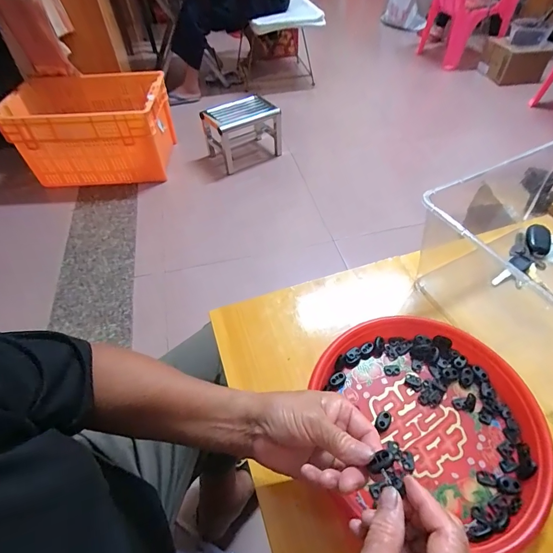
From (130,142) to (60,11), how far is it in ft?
1.669

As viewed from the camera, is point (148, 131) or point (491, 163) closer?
point (148, 131)

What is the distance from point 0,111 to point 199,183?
30.52 inches

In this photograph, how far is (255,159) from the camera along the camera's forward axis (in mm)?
1689

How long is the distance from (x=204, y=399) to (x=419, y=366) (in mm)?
254

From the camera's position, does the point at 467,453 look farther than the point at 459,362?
No

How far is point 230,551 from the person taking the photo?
0.704 m

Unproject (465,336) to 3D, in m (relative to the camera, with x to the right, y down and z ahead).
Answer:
(0.222, 0.071, 0.406)

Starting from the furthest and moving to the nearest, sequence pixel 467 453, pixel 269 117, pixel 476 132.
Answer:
pixel 476 132, pixel 269 117, pixel 467 453

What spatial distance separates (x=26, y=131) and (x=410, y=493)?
172.0 centimetres

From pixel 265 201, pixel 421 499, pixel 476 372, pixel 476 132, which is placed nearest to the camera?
pixel 421 499

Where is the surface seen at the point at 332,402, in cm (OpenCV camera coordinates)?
(5.0, 11.0, 30.7)

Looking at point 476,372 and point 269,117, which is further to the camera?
point 269,117

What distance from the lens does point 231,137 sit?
159.9 centimetres

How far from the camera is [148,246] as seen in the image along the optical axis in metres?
1.355

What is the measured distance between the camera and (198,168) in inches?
67.85

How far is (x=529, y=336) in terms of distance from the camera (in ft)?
1.457

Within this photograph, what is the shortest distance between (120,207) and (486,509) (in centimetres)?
148.8

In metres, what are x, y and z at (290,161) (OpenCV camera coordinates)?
(0.067, -0.542, 1.651)

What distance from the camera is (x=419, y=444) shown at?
361mm

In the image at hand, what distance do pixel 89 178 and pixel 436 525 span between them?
1713mm

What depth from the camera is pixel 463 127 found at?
204.4 cm

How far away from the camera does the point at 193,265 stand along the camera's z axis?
1.238 metres
